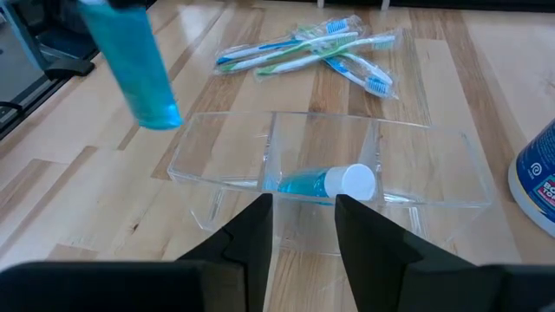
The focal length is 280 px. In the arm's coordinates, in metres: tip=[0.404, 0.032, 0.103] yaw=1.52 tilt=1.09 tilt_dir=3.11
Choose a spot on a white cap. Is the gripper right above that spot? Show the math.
White cap: at (349, 180)
Where the gripper would land: (298, 292)
Gap right in the image ≈ 0.026 m
Gap up in the image ≈ 0.029 m
Image right, in the arm's axes = (cos(yaw), sin(yaw)) = (cos(1.52), sin(1.52)) = (0.051, 0.999)
Image up, in the arm's axes = (-sin(yaw), cos(yaw)) = (-0.999, 0.051)
Move = gap right × image right + gap up × image up = 0.026 × (0.051, 0.999) + 0.029 × (-0.999, 0.051) = (-0.028, 0.027) m
Goal = tip + move = (0.404, 0.032) + (-0.028, 0.027) = (0.376, 0.059) m
Length of the move = √((-0.028)² + 0.027²) = 0.039 m
Lined up (within 0.02 m)? 0.039 ≥ 0.02, so no
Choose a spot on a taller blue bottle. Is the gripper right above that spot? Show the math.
Taller blue bottle: at (120, 29)
Where the gripper would land: (298, 292)
Gap right in the image ≈ -0.079 m
Gap up in the image ≈ 0.065 m
Image right, in the arm's axes = (cos(yaw), sin(yaw)) = (cos(1.52), sin(1.52)) = (0.051, 0.999)
Image up, in the arm's axes = (-sin(yaw), cos(yaw)) = (-0.999, 0.051)
Move = gap right × image right + gap up × image up = -0.079 × (0.051, 0.999) + 0.065 × (-0.999, 0.051) = (-0.069, -0.076) m
Goal = tip + move = (0.404, 0.032) + (-0.069, -0.076) = (0.335, -0.044) m
Length of the move = √((-0.069)² + (-0.076)²) = 0.103 m
Lined up (within 0.02 m)? 0.103 ≥ 0.02, so no
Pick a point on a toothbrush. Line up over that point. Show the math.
Toothbrush: at (345, 37)
Where the gripper would land: (298, 292)
Gap right in the image ≈ 0.074 m
Gap up in the image ≈ 0.298 m
Image right, in the arm's axes = (cos(yaw), sin(yaw)) = (cos(1.52), sin(1.52)) = (0.051, 0.999)
Image up, in the arm's axes = (-sin(yaw), cos(yaw)) = (-0.999, 0.051)
Move = gap right × image right + gap up × image up = 0.074 × (0.051, 0.999) + 0.298 × (-0.999, 0.051) = (-0.294, 0.089) m
Goal = tip + move = (0.404, 0.032) + (-0.294, 0.089) = (0.110, 0.121) m
Length of the move = √((-0.294)² + 0.089²) = 0.307 m
Lined up to begin with (within 0.02 m)? 0.307 ≥ 0.02, so no
